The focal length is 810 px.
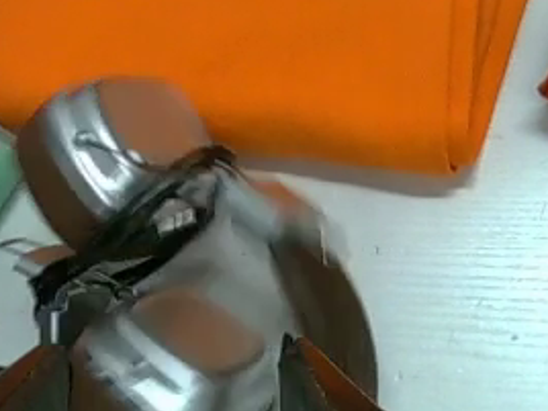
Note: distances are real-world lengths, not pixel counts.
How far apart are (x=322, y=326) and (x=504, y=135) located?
0.113 m

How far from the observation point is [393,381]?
0.317 m

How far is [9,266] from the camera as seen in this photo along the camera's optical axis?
0.392 metres

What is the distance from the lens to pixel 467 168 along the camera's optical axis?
13.29 inches

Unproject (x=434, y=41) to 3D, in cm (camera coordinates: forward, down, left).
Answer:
(32.0, -6.2, -6.1)

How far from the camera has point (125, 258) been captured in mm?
288

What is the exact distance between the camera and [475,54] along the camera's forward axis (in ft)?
1.053

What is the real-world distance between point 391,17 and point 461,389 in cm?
14.8

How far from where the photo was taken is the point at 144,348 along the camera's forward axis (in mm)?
268

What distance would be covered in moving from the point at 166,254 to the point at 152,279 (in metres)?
0.010

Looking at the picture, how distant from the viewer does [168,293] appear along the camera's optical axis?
285mm

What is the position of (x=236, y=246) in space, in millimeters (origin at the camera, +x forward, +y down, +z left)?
(293, 15, 14)

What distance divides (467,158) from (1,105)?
0.734 feet

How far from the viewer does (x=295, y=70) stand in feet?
1.112

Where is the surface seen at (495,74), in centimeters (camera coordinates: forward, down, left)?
(33.7, -5.2, -8.8)

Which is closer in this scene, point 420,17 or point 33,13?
point 420,17

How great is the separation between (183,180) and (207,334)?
5.4cm

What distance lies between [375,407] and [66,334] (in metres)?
0.201

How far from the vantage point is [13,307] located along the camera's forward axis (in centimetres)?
38.3
